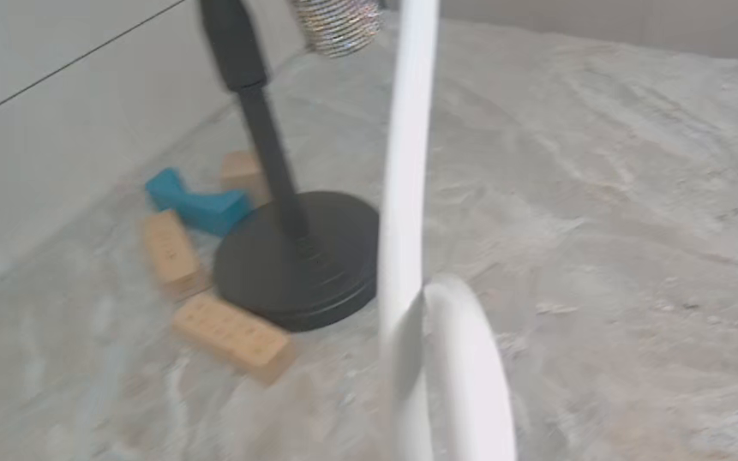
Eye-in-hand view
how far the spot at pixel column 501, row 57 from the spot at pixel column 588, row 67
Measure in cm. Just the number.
8.2
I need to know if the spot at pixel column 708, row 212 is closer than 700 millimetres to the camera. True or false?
True.
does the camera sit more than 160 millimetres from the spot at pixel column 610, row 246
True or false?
True.
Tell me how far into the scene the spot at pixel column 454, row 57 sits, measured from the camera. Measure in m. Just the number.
0.582
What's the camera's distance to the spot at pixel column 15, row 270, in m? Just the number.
0.437
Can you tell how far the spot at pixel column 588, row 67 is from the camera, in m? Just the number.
0.533
